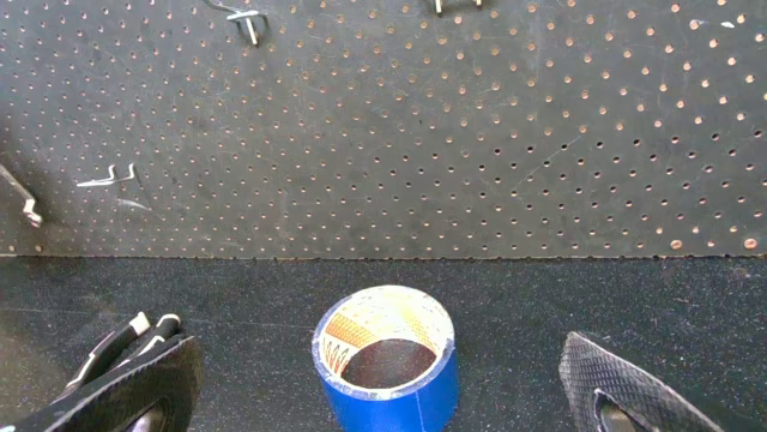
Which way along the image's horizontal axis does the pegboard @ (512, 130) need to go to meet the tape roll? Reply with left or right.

left

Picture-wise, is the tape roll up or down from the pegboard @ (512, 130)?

down

